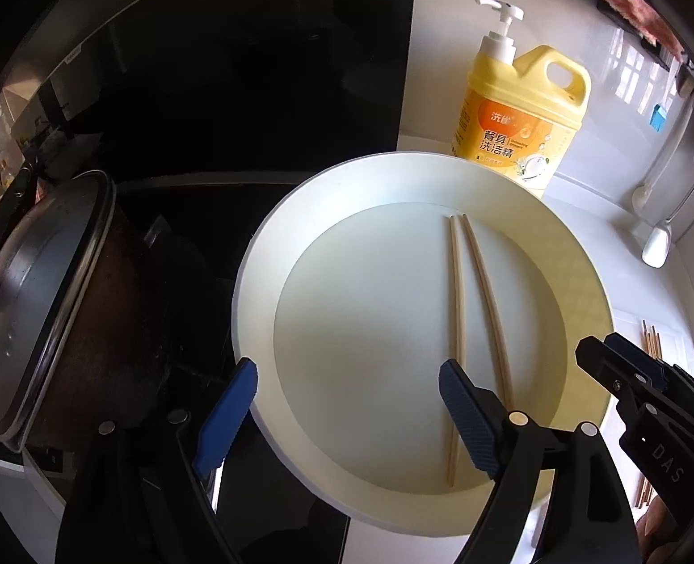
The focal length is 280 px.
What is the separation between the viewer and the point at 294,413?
168 millimetres

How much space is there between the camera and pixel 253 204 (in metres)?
0.306

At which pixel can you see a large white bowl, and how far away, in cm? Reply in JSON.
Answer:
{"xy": [259, 276], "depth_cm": 17.9}

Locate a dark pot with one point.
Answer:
[58,302]

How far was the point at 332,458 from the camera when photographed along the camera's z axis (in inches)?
6.01

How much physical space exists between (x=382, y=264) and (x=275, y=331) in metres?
0.104

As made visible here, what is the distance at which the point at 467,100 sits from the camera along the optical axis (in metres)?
0.217

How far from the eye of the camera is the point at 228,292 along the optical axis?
9.27 inches

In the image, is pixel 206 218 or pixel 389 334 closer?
pixel 389 334

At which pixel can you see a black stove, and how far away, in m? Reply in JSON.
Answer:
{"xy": [214, 178], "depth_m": 0.332}

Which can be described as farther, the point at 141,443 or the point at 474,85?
the point at 474,85

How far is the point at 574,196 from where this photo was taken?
1.048 feet

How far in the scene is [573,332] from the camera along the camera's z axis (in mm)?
187

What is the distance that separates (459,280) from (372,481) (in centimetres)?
17.2

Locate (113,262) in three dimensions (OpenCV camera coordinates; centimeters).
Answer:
(-11.5, -1.1, 9.8)

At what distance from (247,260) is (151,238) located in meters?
0.141

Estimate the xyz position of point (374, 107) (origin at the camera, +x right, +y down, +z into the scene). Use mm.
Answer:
(27, -176, 234)

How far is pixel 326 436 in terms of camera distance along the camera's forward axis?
0.528 ft

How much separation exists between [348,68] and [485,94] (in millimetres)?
130

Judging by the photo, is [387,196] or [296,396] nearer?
[296,396]
